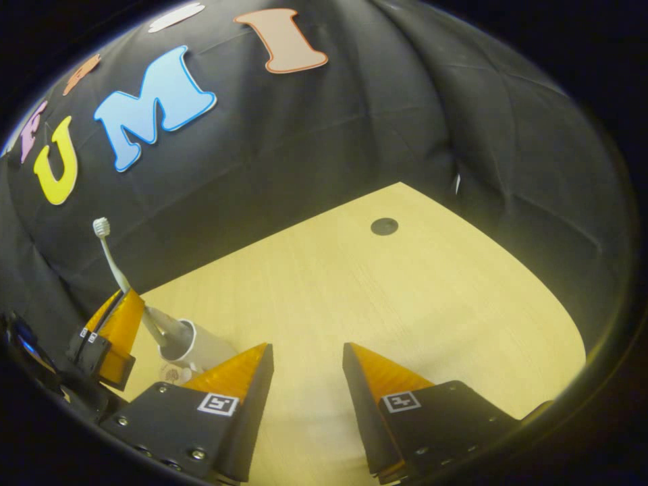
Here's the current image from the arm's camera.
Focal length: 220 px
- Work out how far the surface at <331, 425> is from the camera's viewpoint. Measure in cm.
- The depth is 15.4 cm.
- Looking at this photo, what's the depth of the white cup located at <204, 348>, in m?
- It's 0.205 m away.
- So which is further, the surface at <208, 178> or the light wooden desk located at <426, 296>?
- The surface at <208, 178> is the farther one.
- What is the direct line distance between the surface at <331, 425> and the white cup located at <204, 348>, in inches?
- roughly 7.0 in
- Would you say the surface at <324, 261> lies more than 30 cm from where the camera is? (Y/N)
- Y
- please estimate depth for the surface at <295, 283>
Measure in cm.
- Its depth is about 35.7 cm.
